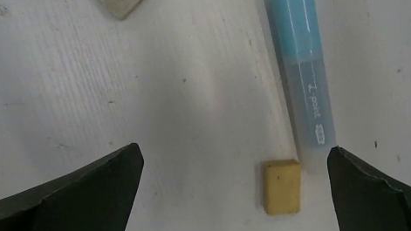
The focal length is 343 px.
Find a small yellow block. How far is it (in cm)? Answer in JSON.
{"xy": [282, 185], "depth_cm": 21.3}
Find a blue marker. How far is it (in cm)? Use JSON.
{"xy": [302, 70], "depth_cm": 19.6}
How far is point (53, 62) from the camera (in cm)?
18.6
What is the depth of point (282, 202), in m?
0.215
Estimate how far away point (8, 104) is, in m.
0.186
